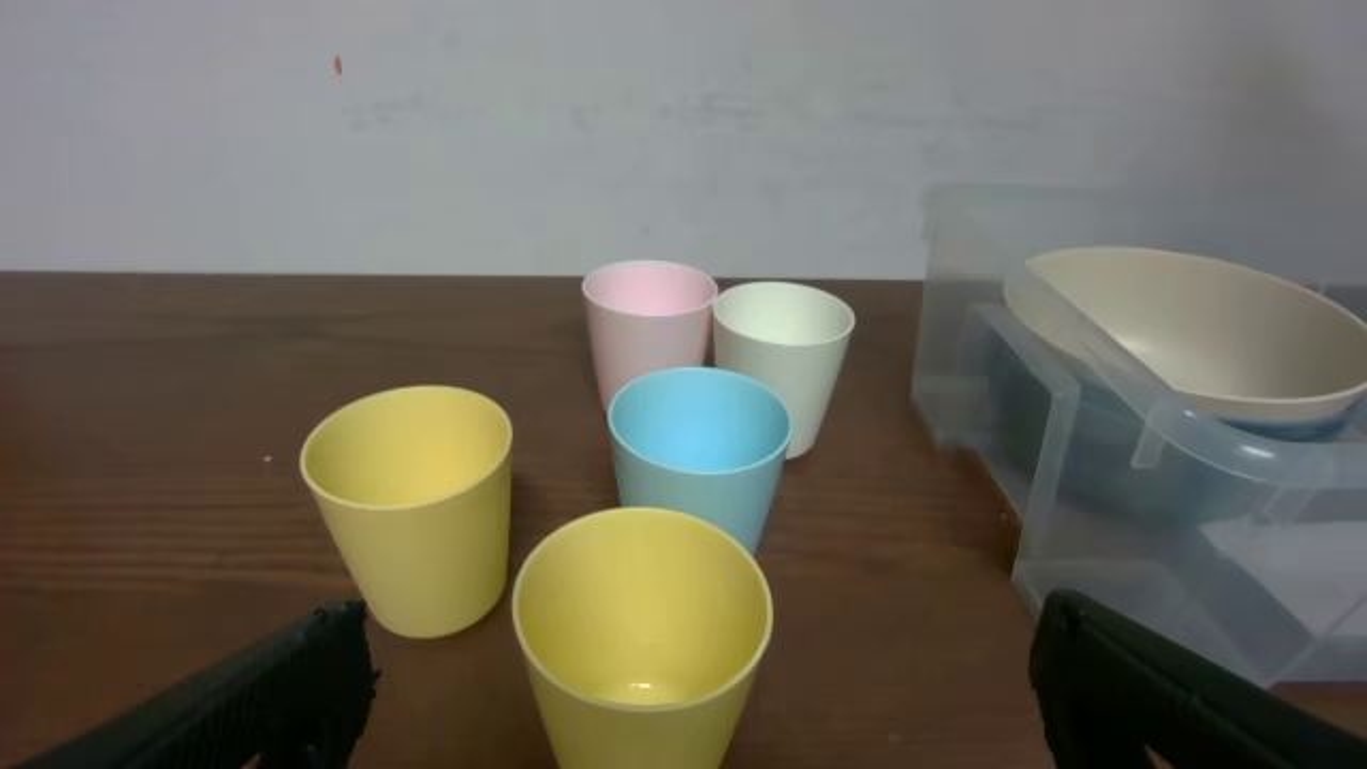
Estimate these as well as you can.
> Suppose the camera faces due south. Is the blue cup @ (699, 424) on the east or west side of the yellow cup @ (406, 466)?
west
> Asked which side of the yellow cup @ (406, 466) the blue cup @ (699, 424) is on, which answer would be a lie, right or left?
left
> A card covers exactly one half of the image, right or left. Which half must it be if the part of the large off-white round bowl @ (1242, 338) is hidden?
right
